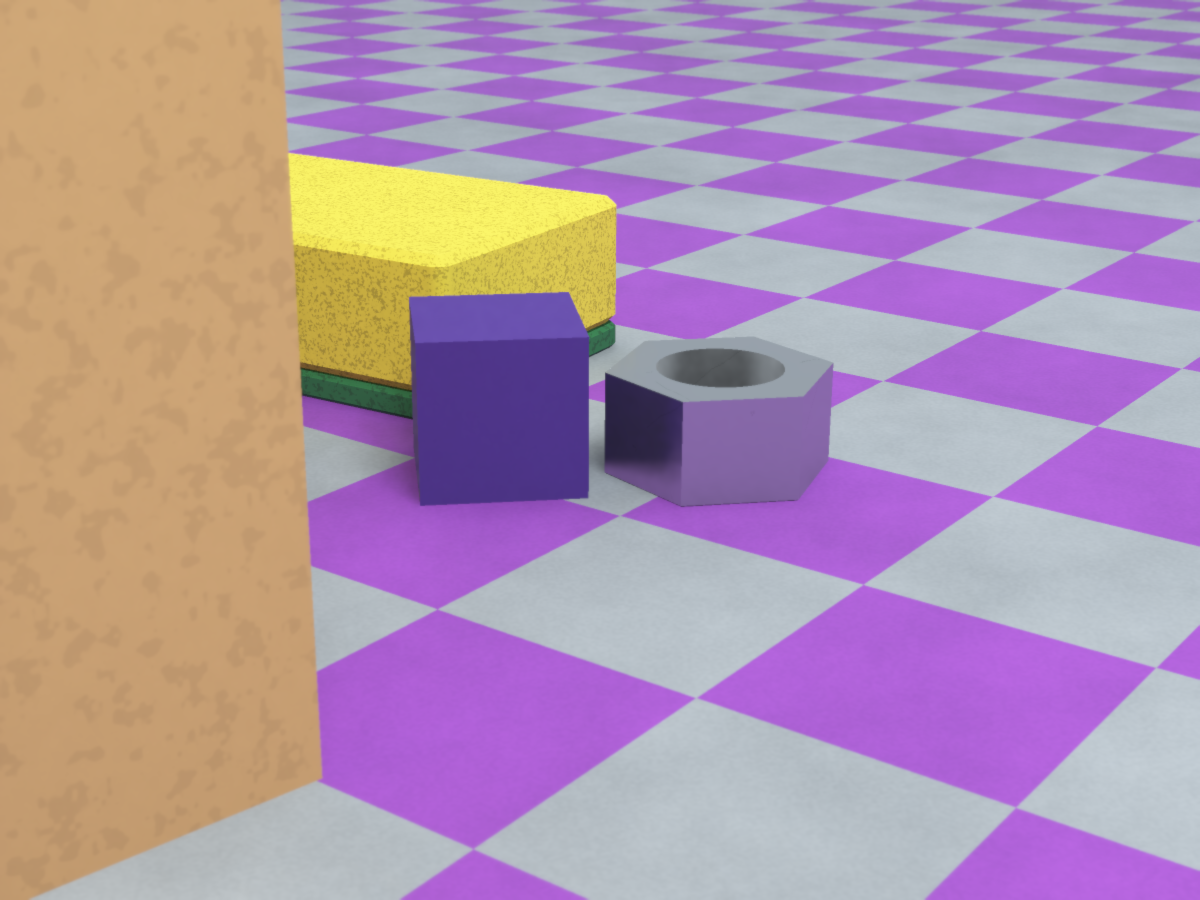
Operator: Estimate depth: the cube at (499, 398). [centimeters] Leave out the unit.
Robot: 32.7
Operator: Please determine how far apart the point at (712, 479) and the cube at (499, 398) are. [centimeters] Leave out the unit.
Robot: 4.2
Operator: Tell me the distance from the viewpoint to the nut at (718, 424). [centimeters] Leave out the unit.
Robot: 32.8
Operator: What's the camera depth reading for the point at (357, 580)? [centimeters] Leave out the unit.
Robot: 30.1
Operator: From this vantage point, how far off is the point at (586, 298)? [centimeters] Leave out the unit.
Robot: 41.1
